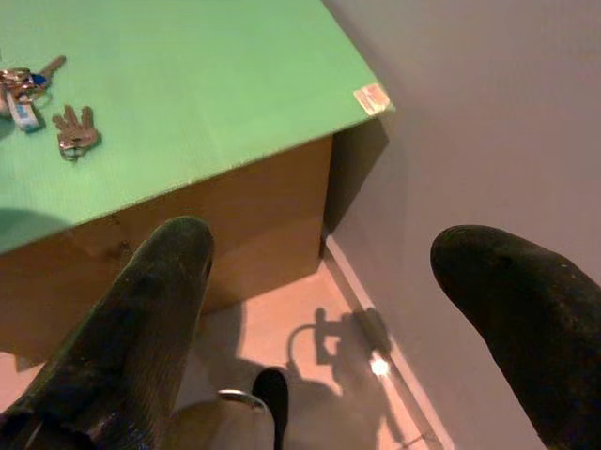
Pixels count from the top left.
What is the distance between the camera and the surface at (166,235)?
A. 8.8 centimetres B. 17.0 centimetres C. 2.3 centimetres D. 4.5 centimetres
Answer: A.
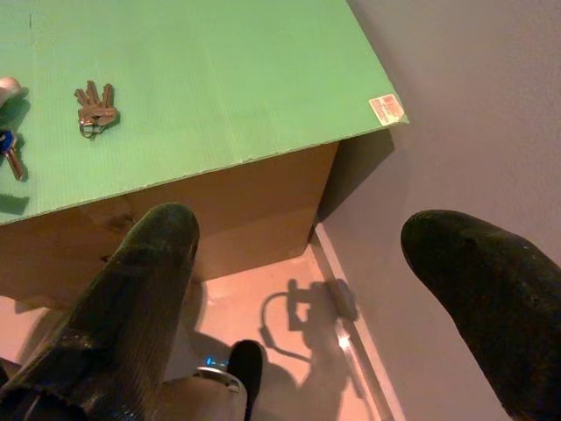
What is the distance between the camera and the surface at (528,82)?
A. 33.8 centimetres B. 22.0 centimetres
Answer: B.
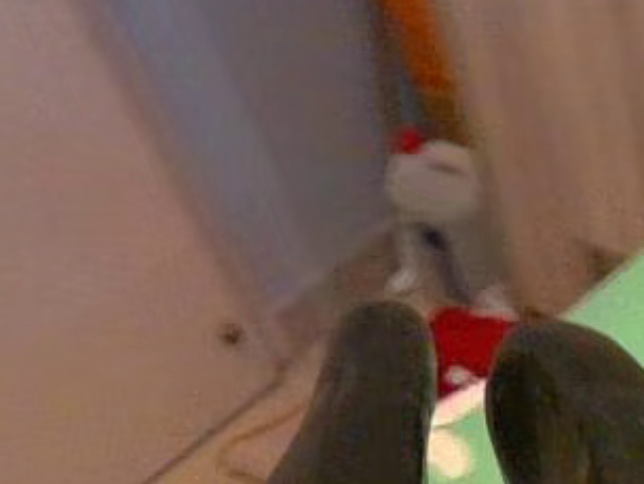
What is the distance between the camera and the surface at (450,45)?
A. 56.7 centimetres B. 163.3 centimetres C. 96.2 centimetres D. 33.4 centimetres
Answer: C.
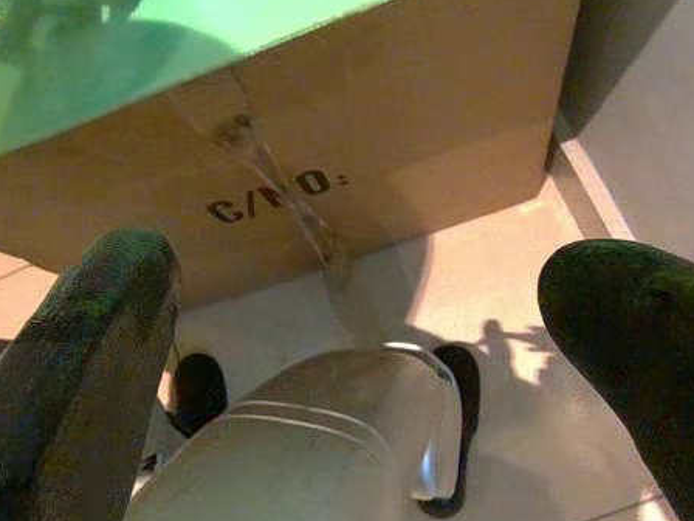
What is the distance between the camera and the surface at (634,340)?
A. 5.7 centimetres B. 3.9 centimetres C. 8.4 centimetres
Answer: C.
